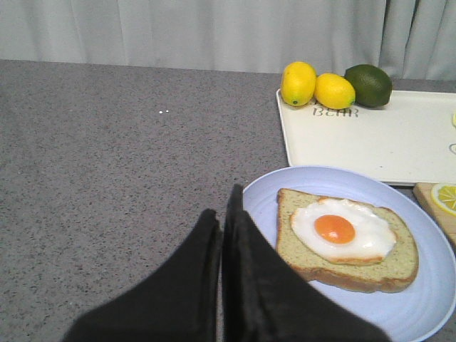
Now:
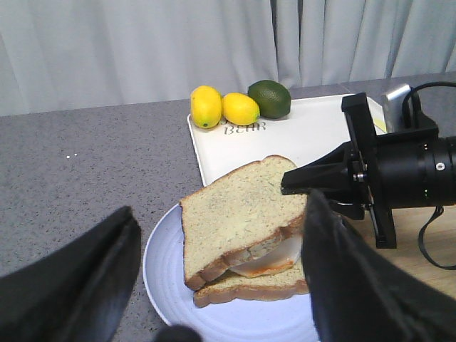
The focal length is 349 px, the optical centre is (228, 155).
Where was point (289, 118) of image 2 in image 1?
[386, 109]
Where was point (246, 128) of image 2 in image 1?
[337, 112]
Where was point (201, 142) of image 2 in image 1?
[288, 120]
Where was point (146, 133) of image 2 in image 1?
[234, 101]
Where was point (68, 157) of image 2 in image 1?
[160, 112]
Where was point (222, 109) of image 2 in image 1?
[315, 88]
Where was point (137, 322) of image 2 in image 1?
hidden
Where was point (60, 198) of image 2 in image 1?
[152, 149]
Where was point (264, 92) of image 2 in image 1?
[364, 78]
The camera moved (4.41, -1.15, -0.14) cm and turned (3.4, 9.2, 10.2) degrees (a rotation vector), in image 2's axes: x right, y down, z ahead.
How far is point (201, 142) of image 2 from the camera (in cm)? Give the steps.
Same point in image 1: (288, 120)
Lens distortion: small
Corrected for the turn = (288, 120) rotated by (-3.4, -9.2, -10.2) degrees = (226, 136)
Parallax in x = 226 - 201 = 25 px
Pixels from centre = 226 - 228 = -2 px
Depth = (focal length * move right - pixels from centre * move ahead) / parallax = (349 * 4.41 - (-2) * (-0.14)) / 25 = (1539.09 - 0.28) / 25 = 1538.81 / 25 = 61.6 cm
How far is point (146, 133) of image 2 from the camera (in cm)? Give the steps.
Same point in image 1: (234, 101)
Lens distortion: small
Corrected for the turn = (234, 101) rotated by (-3.4, -9.2, -10.2) degrees = (170, 126)
Parallax in x = 170 - 146 = 24 px
Pixels from centre = 170 - 228 = -58 px
Depth = (focal length * move right - pixels from centre * move ahead) / parallax = (349 * 4.41 - (-58) * (-0.14)) / 24 = (1539.09 - 8.12) / 24 = 1530.97 / 24 = 63.8 cm
